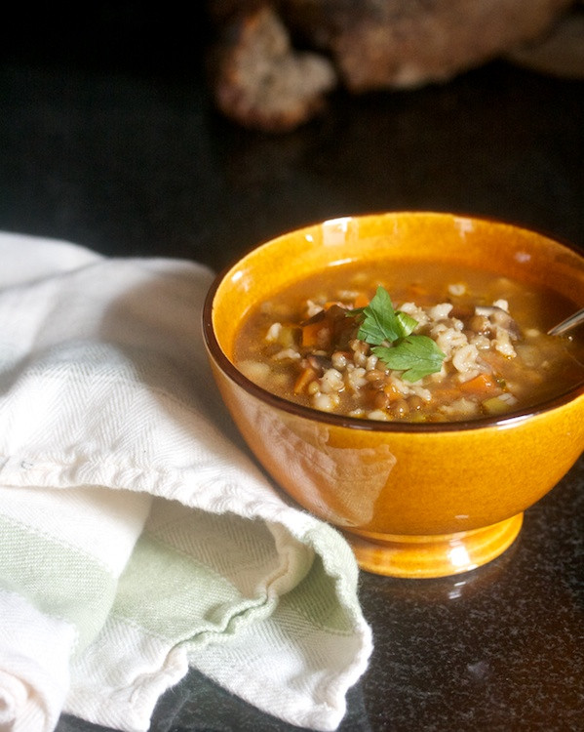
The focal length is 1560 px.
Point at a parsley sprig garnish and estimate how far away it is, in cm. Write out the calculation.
Location: (397, 339)
Edge pixels: (366, 307), (431, 373)
Size in pixels = sqrt((431 - 366)^2 + (373 - 307)^2) = 93 px
Physical size: about 3.5 cm
Distance from the camera = focal length * physical size / size in pixels = 1560 * 3.5 / 93 = 58.7 cm
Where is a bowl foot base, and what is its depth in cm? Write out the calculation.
Location: (433, 550)
Edge pixels: (357, 560), (513, 541)
Size in pixels = sqrt((513 - 357)^2 + (560 - 541)^2) = 157 px
Physical size: about 6.1 cm
Distance from the camera = focal length * physical size / size in pixels = 1560 * 6.1 / 157 = 60.6 cm
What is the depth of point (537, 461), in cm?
56.2
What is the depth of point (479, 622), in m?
0.586
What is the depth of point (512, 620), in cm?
58.7
